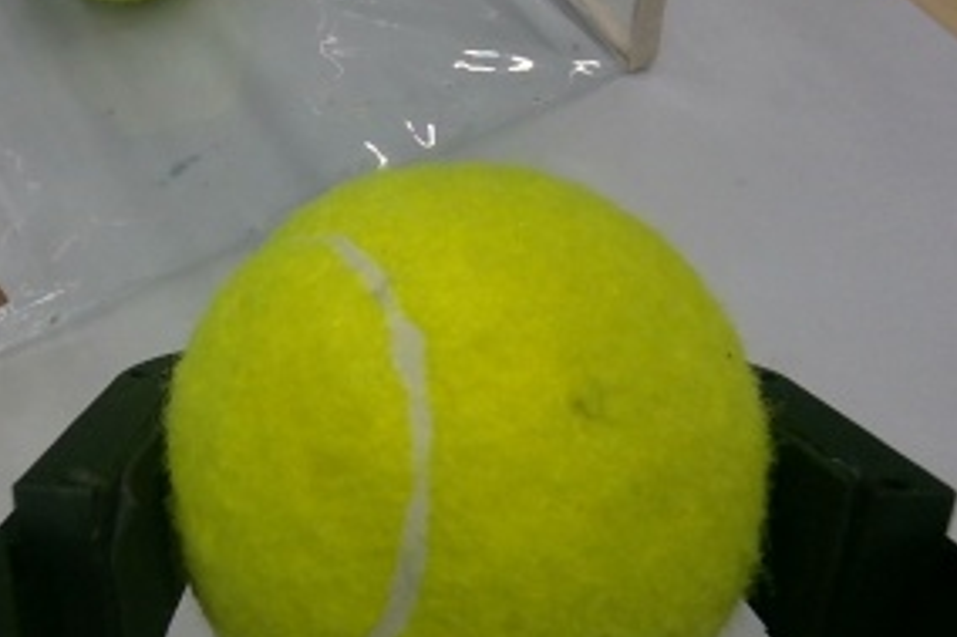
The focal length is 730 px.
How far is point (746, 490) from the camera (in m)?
0.07
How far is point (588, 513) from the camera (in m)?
0.06
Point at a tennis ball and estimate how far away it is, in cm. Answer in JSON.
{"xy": [466, 419], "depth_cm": 6.1}
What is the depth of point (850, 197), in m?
0.23
